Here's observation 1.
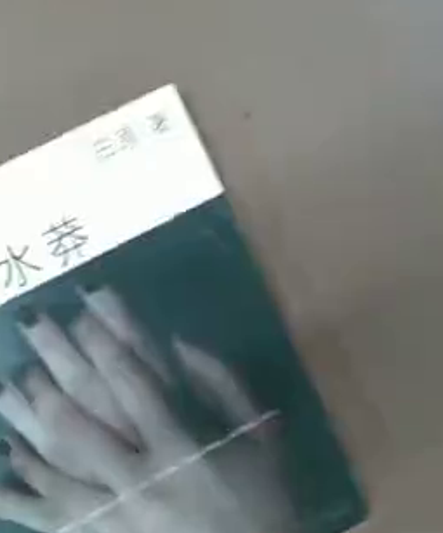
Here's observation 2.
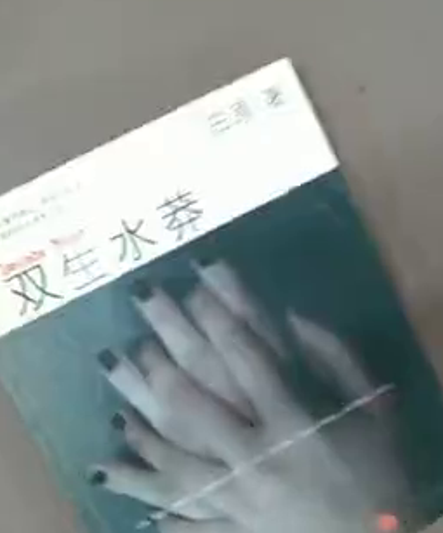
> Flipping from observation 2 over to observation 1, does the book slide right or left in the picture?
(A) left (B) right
(A) left
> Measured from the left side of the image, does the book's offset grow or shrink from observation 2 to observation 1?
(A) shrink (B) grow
(A) shrink
